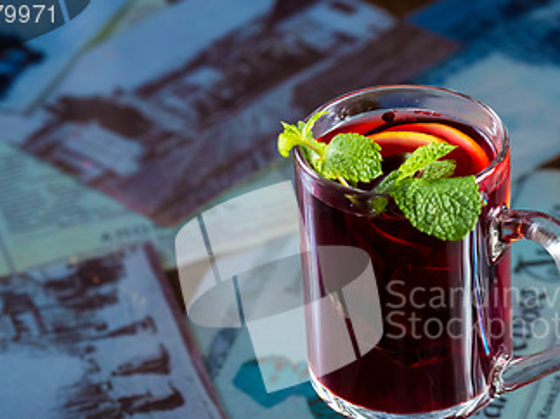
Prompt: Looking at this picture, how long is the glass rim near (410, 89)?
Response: It's 7.4 centimetres long.

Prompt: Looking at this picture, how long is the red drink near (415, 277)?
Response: It's 10.5 centimetres long.

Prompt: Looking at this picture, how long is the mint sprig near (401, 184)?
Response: It's 7.1 centimetres long.

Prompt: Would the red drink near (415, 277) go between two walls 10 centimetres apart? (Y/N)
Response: Y.

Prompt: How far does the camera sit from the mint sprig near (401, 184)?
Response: 55.9 centimetres.

